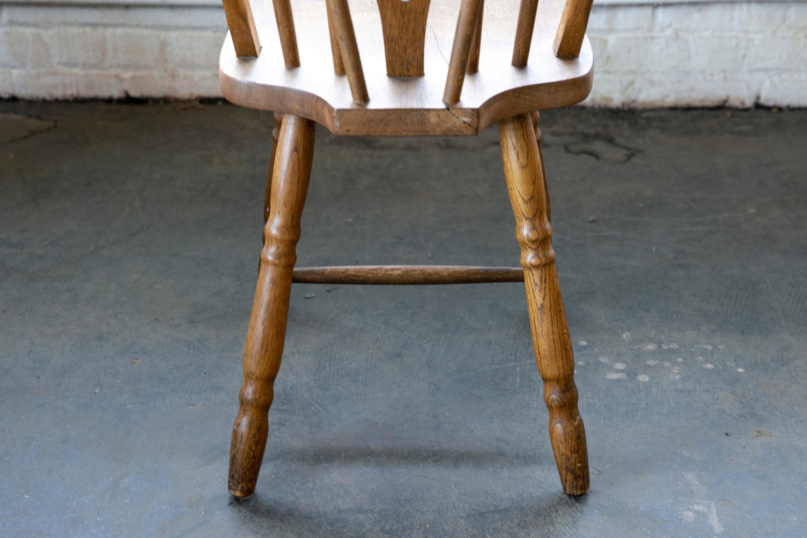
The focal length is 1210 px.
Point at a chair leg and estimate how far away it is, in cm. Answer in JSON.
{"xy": [269, 302], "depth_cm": 129.1}
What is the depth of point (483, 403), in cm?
149.9
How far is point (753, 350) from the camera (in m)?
1.600
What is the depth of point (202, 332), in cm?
165.5
